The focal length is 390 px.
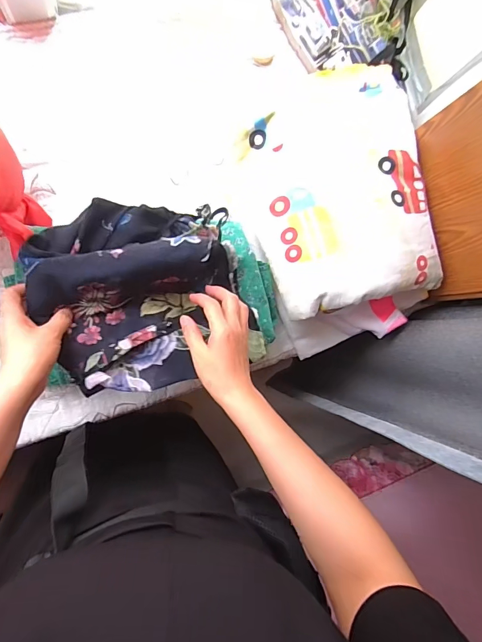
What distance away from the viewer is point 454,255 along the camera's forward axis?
633 mm

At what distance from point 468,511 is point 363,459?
497mm

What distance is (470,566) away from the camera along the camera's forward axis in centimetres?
127.1

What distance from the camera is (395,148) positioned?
2.056 ft

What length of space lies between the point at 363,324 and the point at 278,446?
0.332m

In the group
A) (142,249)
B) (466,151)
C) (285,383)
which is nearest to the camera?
(142,249)

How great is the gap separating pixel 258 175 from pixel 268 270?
0.508 feet

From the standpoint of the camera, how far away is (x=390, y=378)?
2.430 ft

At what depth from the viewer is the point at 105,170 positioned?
0.616 m

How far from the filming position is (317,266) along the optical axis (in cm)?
56.8

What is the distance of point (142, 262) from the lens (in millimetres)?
441

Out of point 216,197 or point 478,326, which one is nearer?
point 478,326

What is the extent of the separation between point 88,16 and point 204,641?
0.778 metres

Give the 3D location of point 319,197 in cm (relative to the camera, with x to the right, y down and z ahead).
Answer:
(11.9, -18.7, 58.8)

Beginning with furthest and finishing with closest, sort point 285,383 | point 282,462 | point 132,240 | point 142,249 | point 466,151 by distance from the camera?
point 285,383
point 466,151
point 132,240
point 142,249
point 282,462

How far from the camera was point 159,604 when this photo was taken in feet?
0.672

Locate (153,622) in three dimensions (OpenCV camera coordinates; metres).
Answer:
(-0.044, 0.151, 0.194)

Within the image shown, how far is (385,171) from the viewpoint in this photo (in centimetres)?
61.9

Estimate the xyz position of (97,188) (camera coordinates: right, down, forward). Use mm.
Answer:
(-227, -209, 609)

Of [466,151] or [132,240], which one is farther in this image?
[466,151]

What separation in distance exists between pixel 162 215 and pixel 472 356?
0.468m

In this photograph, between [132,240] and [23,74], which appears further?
[23,74]

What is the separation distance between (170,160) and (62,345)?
0.357 metres
